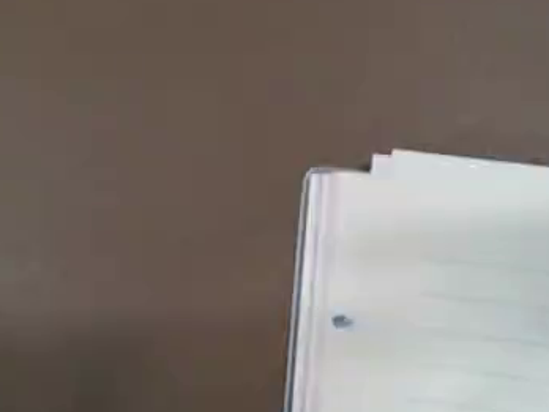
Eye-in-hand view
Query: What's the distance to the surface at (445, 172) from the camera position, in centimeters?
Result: approx. 13.8cm
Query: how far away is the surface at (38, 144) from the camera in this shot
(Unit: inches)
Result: approx. 6.1in
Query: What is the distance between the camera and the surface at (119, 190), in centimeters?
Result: approx. 15.2cm
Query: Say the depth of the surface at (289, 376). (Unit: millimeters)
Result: approx. 141mm
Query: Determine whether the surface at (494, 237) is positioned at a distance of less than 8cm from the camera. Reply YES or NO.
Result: NO
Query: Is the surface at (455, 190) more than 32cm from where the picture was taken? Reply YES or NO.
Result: NO
